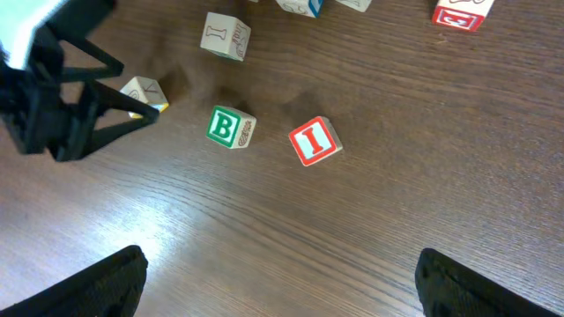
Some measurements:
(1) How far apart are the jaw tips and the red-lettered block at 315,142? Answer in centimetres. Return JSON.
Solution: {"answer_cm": 13.8}
